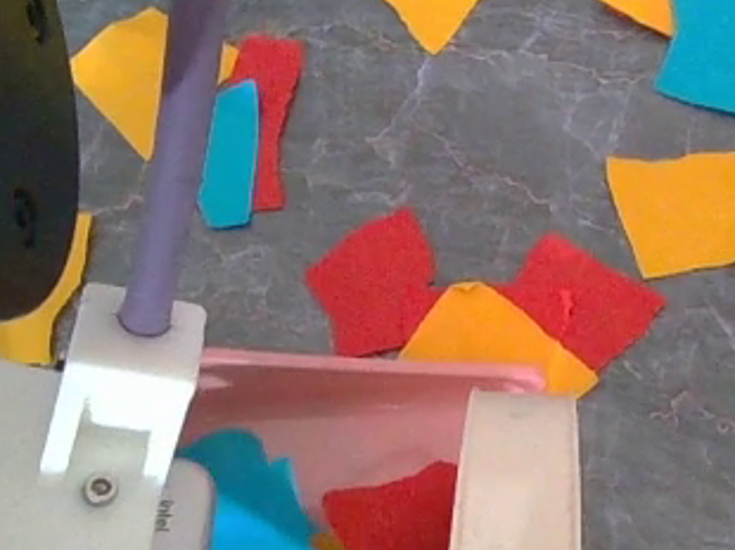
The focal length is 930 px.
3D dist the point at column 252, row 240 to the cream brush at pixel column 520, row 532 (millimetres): 170
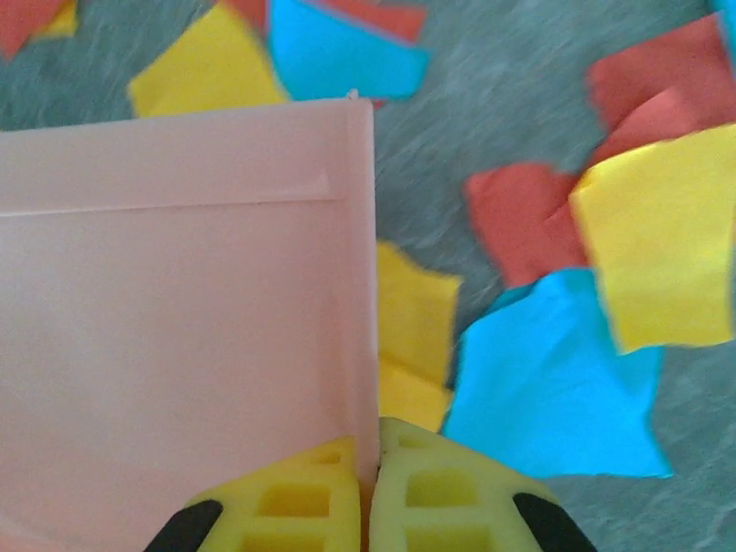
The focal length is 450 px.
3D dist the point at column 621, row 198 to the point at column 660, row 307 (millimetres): 38
